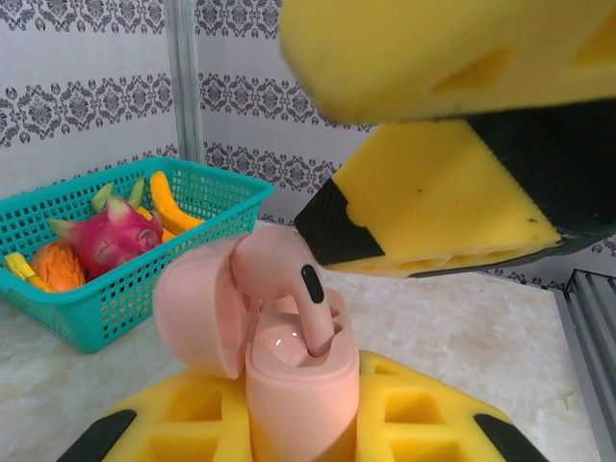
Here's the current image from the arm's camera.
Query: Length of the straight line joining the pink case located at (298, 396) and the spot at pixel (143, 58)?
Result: 0.72 meters
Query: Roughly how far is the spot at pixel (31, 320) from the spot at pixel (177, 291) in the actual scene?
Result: 0.49 meters
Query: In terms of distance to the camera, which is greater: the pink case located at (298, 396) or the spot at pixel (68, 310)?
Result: the spot at pixel (68, 310)
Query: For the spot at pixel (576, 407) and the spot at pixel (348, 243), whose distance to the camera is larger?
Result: the spot at pixel (576, 407)
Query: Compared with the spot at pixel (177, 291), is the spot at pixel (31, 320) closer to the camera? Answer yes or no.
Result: no
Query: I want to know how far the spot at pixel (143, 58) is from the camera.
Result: 0.64 meters
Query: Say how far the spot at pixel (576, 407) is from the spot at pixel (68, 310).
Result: 0.49 meters
